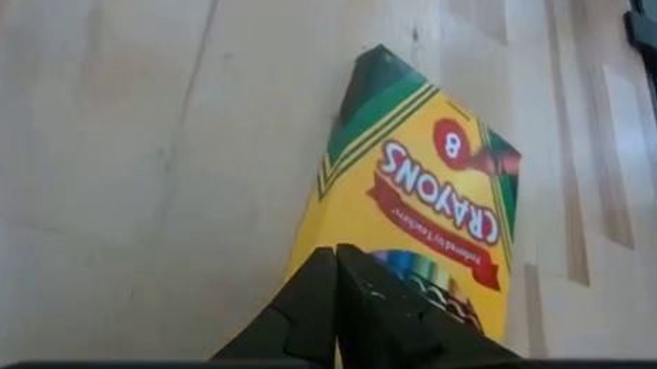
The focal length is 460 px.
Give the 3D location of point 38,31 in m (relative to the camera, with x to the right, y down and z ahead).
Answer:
(-0.066, -0.035, 0.100)

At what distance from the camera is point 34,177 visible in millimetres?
91

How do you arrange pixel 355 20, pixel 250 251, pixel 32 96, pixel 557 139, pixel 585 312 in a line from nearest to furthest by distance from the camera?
pixel 32 96, pixel 250 251, pixel 355 20, pixel 585 312, pixel 557 139

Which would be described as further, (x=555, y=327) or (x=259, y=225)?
(x=555, y=327)

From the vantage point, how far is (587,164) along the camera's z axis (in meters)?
0.233

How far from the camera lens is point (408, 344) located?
63 mm

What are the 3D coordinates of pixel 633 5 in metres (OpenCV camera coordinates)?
(0.216, -0.126, 0.340)

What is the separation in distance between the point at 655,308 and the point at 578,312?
68mm

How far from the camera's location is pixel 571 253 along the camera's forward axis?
7.96 inches

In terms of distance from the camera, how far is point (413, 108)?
155 millimetres

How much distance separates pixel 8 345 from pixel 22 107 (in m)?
0.049

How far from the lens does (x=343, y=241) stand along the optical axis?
0.408 feet

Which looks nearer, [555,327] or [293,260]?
[293,260]

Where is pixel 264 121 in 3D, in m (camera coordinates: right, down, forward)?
(-0.018, -0.018, 0.130)

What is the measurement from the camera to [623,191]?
9.73 inches

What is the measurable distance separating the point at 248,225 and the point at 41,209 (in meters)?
0.047

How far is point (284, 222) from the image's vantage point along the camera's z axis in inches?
4.88

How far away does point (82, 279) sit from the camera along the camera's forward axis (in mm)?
91

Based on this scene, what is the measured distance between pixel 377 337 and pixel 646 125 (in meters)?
0.294

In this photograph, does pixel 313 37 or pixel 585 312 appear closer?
pixel 313 37

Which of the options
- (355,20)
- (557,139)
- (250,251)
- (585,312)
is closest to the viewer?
(250,251)

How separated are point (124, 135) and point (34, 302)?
1.61 inches

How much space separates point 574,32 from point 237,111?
231 millimetres
